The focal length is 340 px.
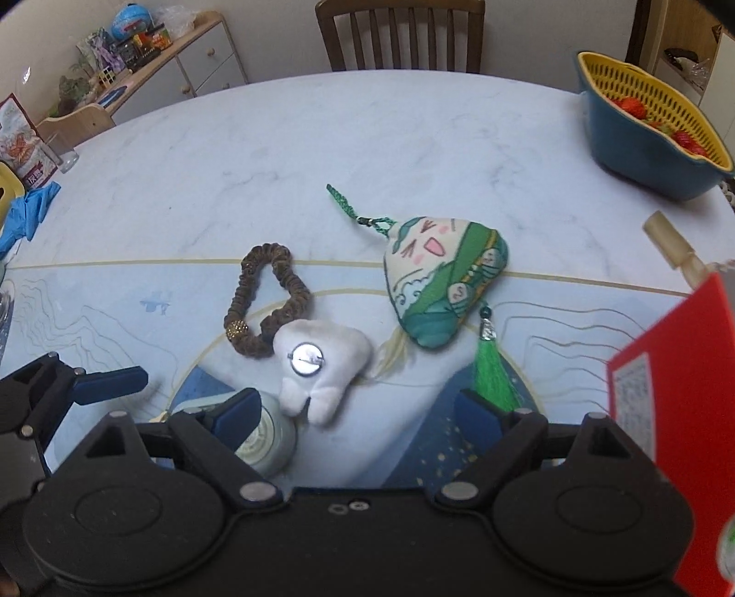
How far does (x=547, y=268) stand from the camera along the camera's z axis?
197mm

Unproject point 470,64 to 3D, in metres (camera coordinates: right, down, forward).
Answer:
(0.295, -0.681, 0.694)

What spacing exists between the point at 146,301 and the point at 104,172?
0.30 meters

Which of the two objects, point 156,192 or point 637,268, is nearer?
point 637,268

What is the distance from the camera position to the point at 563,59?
630 millimetres

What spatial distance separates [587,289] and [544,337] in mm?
52

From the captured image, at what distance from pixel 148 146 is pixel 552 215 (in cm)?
47.2

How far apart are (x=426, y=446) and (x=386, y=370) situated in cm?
4.6

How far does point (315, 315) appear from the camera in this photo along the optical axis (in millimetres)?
204

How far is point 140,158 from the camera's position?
0.34m

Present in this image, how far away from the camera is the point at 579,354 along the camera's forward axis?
0.17m

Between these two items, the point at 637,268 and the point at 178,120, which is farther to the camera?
the point at 178,120

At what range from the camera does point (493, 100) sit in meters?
0.28

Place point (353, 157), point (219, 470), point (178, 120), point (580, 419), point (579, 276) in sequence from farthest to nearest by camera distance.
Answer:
point (178, 120) → point (353, 157) → point (579, 276) → point (580, 419) → point (219, 470)

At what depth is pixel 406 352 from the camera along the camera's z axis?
0.615ft

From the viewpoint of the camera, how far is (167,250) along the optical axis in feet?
0.83

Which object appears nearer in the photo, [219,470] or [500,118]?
[219,470]

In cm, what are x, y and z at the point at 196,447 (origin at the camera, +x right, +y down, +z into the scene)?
(-3.8, 3.0, 6.9)

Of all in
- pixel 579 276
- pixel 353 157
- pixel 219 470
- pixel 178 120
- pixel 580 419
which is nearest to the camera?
pixel 219 470

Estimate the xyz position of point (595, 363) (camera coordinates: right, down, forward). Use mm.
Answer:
(139, 27, 166)

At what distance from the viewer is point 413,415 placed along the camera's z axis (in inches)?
6.78

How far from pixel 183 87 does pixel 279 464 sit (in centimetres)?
87.5

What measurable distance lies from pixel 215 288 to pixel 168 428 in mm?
163
